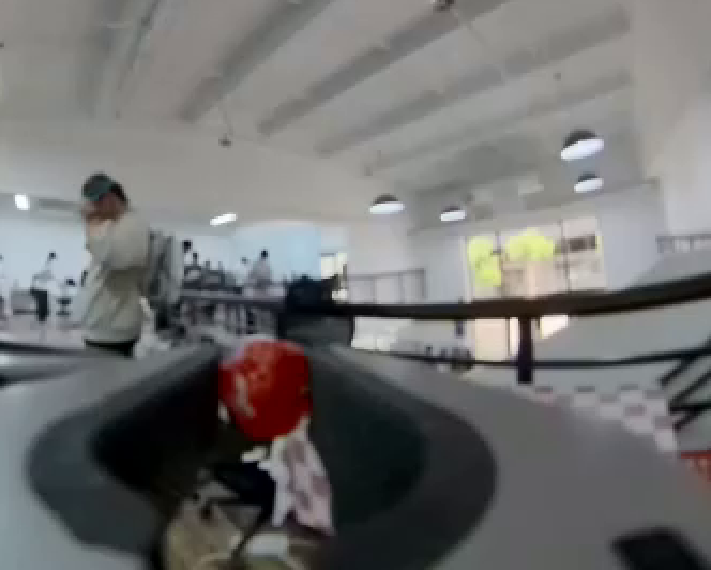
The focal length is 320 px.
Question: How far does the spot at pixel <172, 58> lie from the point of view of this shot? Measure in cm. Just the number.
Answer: 265

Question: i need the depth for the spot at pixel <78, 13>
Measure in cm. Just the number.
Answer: 150

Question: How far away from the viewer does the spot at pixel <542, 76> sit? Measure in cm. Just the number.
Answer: 408

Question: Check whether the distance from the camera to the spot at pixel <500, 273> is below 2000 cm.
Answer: Yes.

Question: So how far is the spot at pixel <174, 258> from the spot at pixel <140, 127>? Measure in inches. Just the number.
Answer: 143

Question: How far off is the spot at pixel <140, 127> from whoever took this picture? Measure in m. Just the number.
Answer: 3.63

